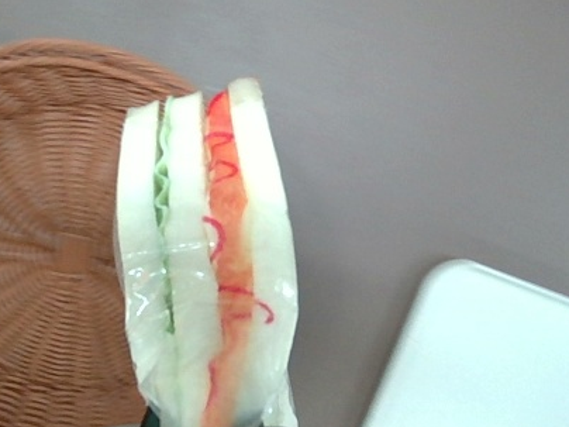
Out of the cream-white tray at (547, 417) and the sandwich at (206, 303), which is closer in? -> The sandwich
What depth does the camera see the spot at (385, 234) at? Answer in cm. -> ~44 cm
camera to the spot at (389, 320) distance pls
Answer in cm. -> ~45 cm
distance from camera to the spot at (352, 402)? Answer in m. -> ~0.45 m
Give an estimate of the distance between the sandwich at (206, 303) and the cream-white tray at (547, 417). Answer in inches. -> ~18 in
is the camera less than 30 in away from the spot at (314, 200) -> Yes
